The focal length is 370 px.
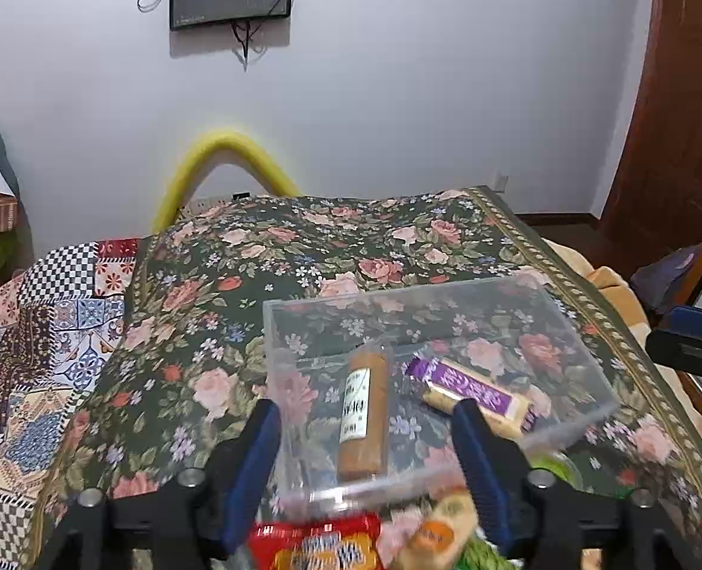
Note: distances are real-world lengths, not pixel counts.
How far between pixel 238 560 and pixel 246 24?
133.7cm

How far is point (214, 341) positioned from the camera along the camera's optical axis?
13.27 inches

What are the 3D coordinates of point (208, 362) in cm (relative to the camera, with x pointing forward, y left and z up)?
(31.9, 13.4, -7.0)

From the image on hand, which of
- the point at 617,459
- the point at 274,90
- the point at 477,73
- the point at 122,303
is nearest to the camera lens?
the point at 617,459

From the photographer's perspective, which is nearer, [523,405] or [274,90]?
[523,405]

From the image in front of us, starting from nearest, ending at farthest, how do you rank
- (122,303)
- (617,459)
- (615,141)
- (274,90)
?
1. (617,459)
2. (122,303)
3. (274,90)
4. (615,141)

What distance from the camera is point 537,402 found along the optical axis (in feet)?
0.965

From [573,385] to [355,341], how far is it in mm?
201

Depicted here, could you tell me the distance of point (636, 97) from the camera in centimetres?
139.3

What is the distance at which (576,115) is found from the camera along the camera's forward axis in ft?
4.937

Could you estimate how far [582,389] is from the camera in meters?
0.250

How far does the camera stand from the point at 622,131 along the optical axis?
61.39 inches

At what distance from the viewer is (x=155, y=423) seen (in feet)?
0.870

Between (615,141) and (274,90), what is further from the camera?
(615,141)

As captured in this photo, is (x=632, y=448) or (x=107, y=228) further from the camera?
(x=107, y=228)

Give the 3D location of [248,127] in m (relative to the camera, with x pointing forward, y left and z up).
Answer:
(1.196, 0.370, 0.571)

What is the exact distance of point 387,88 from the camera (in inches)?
49.04

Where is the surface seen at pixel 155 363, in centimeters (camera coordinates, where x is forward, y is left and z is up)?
(32.2, 19.6, -7.4)

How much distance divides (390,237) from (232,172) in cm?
94.7

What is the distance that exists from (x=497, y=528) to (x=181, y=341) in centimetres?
34.3

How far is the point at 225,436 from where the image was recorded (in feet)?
0.879

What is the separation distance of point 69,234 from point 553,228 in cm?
243.7

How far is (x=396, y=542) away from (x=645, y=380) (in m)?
0.317
